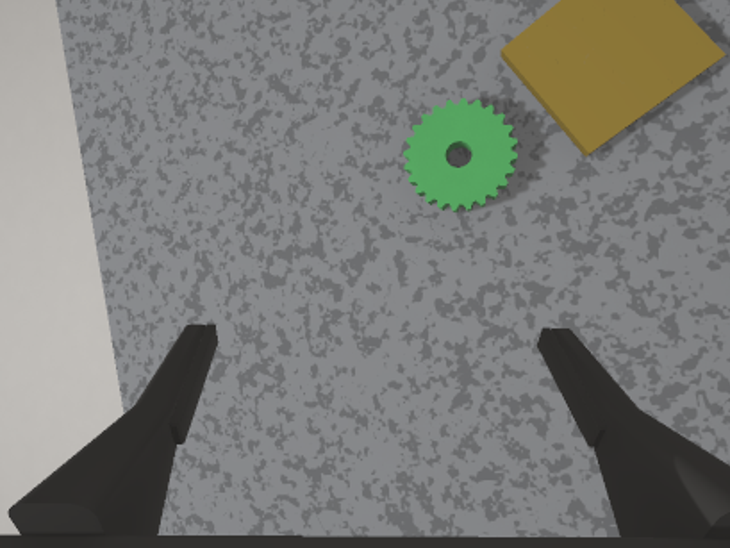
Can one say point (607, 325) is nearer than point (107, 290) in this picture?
Yes

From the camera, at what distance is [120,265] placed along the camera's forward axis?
310 millimetres

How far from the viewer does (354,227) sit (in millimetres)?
269

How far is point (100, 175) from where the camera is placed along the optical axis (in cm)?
31.1

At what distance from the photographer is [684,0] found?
22.6 centimetres

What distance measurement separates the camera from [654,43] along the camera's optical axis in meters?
0.222

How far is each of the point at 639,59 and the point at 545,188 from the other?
7.0cm

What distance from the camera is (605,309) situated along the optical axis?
0.239 m

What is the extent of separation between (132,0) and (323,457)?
0.317 meters

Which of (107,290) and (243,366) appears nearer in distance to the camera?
(243,366)

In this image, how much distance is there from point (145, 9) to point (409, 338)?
0.271 metres

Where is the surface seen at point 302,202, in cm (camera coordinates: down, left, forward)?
(-4.2, 3.8, 27.6)

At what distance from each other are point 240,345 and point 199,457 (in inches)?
3.13

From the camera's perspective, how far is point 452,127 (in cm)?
24.1

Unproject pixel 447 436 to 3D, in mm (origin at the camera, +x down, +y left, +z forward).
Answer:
(89, -44, 260)

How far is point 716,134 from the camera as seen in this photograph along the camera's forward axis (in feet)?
0.738
